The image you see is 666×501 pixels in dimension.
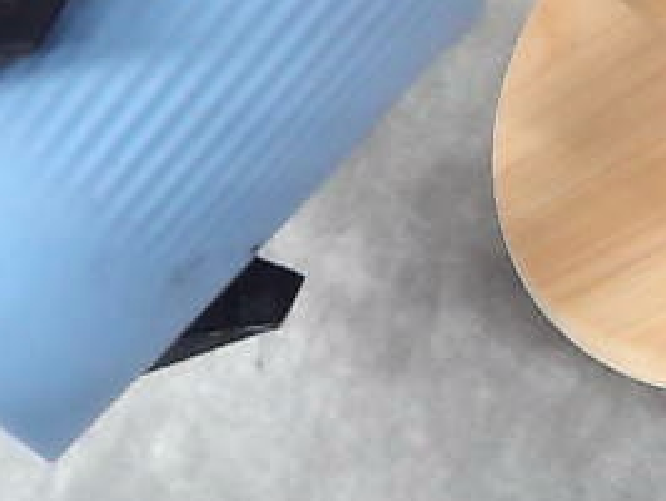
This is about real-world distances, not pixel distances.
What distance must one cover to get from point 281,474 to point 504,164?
0.114 m

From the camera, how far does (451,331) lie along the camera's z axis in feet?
0.997

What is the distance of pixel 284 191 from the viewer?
0.183 meters

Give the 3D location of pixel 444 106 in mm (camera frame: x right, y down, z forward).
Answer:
(33, -43, 341)

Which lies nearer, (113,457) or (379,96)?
(379,96)

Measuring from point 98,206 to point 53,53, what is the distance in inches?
0.91

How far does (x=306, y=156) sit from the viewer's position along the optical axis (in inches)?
7.10

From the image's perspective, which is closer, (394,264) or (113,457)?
(394,264)

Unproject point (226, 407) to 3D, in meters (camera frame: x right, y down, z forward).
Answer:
(-0.034, 0.051, 0.363)

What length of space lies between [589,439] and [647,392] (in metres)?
0.017

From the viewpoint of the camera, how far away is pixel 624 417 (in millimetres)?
256

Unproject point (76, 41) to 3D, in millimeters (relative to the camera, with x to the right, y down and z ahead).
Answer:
(-37, -30, 164)

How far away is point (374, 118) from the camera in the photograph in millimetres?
185

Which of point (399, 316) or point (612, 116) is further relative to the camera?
point (399, 316)

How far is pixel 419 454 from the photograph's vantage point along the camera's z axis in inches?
11.64

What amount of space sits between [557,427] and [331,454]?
76 mm

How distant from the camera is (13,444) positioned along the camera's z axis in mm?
458

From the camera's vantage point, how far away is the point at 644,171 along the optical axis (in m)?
0.257

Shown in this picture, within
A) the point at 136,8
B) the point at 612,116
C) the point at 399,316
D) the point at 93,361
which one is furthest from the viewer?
the point at 399,316

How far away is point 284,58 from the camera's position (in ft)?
0.549

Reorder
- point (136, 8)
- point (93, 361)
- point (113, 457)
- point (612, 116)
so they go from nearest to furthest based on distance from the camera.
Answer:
point (136, 8), point (93, 361), point (612, 116), point (113, 457)

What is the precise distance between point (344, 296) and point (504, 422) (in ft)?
0.258

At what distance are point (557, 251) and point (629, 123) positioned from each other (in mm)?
33
